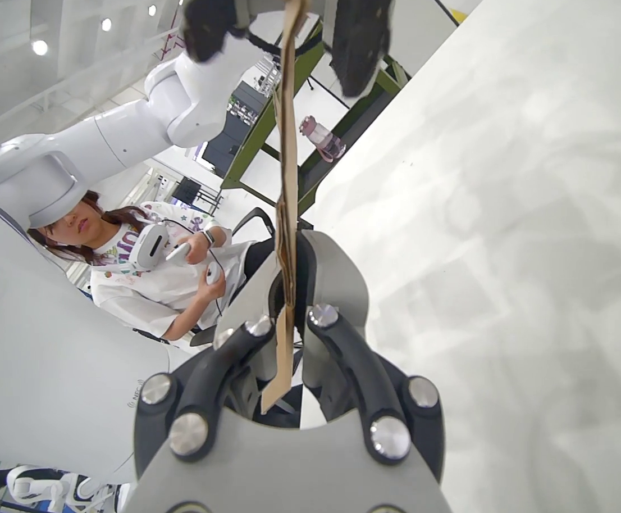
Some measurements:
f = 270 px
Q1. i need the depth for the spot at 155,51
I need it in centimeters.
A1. 492.2cm

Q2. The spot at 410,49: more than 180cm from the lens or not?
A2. No

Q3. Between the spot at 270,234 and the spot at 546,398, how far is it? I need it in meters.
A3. 0.924m

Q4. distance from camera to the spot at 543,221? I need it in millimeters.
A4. 207mm

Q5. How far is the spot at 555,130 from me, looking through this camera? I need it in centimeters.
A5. 21.9cm

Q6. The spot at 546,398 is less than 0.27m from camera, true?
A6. Yes

